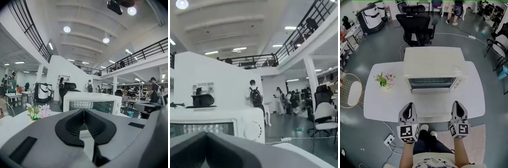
Weighing the round knob at (252,129) against point (180,44) for camera distance, the nearer is the round knob at (252,129).
The depth gap between point (276,138) and the farther point (215,61) is 1.50 m.
The estimated depth of point (176,35) from the camera is 4.11 m.
The distance from the camera to point (185,91) is 3.50 m.
Between point (235,62) and point (185,66), the one more in the foreground is point (185,66).
